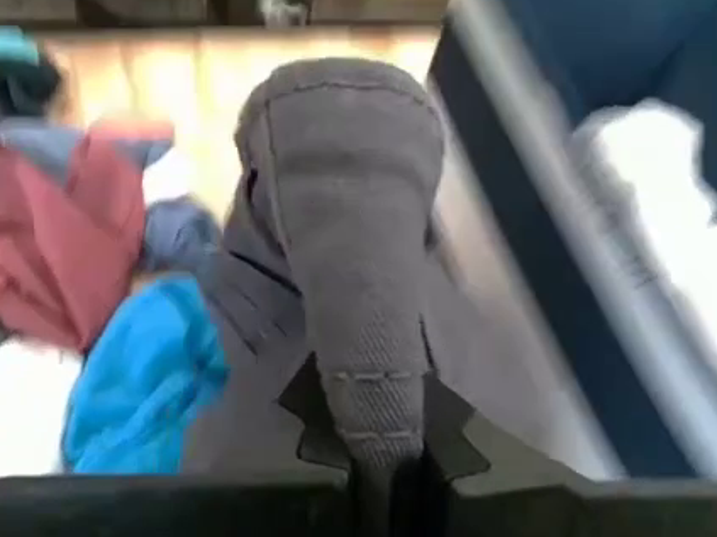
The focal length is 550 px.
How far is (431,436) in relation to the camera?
0.227 ft

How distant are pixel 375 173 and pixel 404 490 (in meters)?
0.045

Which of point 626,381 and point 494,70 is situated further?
point 494,70

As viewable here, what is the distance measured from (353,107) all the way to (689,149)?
0.387m

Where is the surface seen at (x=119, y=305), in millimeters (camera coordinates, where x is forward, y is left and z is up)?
(401, 182, -28)

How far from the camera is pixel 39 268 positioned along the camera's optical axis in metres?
0.368

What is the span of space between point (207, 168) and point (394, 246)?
46.7cm

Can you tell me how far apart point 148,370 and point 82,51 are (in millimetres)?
366

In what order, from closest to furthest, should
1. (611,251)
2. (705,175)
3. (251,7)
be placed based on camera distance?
(611,251) → (705,175) → (251,7)

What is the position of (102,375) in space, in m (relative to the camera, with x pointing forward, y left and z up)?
(0.366, 0.178, -0.074)

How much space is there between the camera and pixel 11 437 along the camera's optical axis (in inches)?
12.97

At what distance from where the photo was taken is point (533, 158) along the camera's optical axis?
307mm

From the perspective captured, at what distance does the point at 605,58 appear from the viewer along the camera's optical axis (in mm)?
460

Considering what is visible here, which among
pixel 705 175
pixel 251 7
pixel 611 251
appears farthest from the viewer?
pixel 251 7

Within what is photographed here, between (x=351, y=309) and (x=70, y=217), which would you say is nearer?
(x=351, y=309)

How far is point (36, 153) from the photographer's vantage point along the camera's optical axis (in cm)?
43.4

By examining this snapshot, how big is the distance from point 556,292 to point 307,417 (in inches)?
10.59

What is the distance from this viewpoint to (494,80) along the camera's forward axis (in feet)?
1.093

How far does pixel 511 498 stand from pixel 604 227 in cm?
24.8

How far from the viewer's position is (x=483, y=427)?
0.071 meters

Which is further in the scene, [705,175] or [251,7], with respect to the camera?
[251,7]

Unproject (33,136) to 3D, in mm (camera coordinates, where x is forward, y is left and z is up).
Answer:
(435, 274, 112)

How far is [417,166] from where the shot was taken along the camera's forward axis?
0.087m
